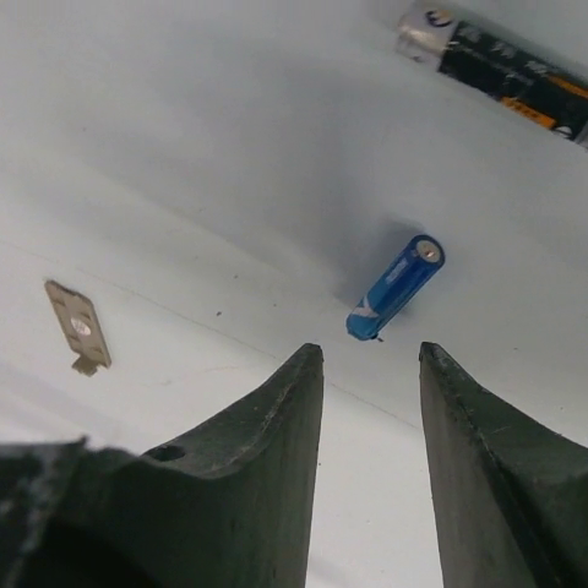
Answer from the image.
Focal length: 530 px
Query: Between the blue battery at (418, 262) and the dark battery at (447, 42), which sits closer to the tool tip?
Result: blue battery
